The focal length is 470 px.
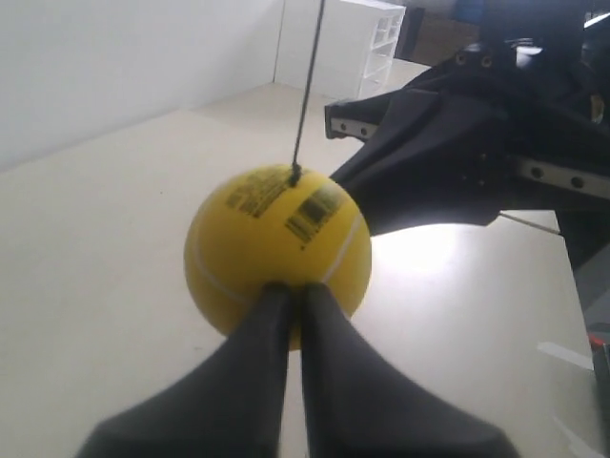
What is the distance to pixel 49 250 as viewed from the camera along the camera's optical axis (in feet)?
1.543

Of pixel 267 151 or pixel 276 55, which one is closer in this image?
pixel 267 151

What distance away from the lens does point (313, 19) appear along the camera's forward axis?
1.125 m

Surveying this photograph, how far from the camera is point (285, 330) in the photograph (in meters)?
0.094

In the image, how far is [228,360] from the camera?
0.077m

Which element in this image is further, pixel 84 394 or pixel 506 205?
pixel 84 394

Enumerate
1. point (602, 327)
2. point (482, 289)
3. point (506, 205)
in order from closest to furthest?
point (506, 205), point (482, 289), point (602, 327)

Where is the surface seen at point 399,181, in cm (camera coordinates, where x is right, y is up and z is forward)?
(4.3, 1.2, 20.8)

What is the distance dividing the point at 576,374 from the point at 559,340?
4.5cm

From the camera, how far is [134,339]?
38.9cm

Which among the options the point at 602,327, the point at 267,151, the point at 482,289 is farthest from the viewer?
the point at 602,327

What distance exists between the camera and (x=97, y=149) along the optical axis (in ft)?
2.263

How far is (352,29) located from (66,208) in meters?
0.802

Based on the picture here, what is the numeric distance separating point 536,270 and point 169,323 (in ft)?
1.474

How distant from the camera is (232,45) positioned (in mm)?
977

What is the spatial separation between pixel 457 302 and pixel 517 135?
34.1cm

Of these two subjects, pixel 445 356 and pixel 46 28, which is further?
pixel 46 28

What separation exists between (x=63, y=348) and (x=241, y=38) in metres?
0.790

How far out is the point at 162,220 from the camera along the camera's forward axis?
1.803 feet

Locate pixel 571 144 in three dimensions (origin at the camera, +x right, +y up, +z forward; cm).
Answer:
(10.9, 2.6, 19.3)

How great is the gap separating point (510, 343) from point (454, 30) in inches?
108.39

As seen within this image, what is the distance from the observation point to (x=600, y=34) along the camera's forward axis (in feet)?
0.781

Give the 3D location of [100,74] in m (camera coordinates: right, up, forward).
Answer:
(-0.295, 0.193, 0.689)
